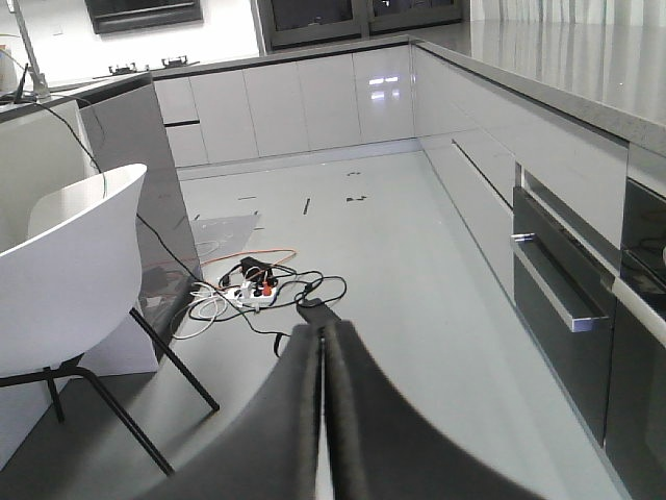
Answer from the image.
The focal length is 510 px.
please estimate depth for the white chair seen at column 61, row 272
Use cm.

93.7 cm

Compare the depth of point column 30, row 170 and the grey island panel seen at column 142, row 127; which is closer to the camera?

point column 30, row 170

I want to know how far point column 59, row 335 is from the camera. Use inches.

39.0 in

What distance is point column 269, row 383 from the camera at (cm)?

8.7 cm

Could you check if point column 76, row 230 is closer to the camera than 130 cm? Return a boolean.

true

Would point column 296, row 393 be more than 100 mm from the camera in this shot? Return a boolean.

false

